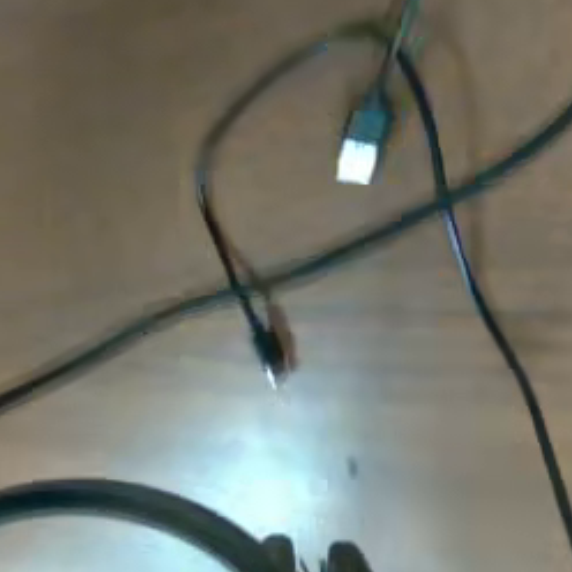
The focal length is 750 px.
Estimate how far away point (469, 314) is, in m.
0.262
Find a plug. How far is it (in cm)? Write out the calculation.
Pixel: (370, 121)
Endpoints: (347, 181), (382, 93)
Size in the image = √((382 - 347)² + (181 - 93)²) = 95 px
Physical size ≈ 3.4 cm
Distance = focal length × physical size / size in the image = 750 × 3.4 / 95 = 26.8 cm
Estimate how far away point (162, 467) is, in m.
0.387
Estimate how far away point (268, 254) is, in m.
0.307
